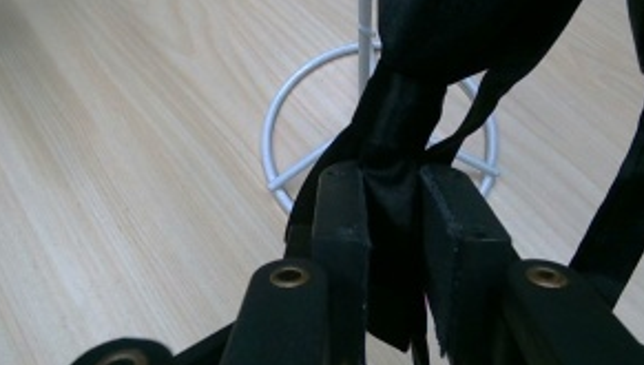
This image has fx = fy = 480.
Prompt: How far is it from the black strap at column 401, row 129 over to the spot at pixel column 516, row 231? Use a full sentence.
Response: The real-world distance between the black strap at column 401, row 129 and the spot at pixel column 516, row 231 is approximately 18.3 centimetres.

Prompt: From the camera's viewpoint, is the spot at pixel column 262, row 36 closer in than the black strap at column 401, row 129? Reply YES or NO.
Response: NO

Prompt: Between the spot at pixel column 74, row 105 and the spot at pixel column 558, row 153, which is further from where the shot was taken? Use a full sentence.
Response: Comparing how far the spot at pixel column 558, row 153 and the spot at pixel column 74, row 105 are from the camera, the farther is the spot at pixel column 74, row 105.

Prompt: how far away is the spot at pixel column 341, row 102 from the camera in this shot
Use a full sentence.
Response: Relative to the camera, the spot at pixel column 341, row 102 sits at a depth of 29.3 centimetres.

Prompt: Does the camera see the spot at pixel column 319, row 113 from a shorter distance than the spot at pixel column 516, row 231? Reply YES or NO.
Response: NO

